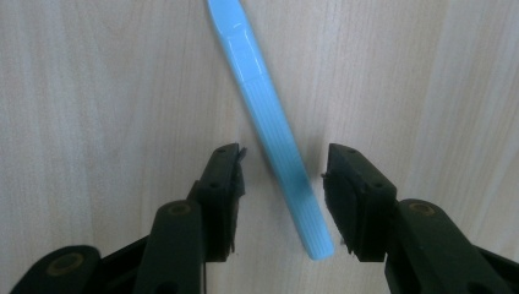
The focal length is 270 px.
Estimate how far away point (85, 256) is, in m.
0.057
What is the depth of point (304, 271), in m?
0.131
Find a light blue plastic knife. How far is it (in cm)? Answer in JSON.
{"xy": [228, 14], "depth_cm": 9.6}
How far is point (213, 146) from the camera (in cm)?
11.3
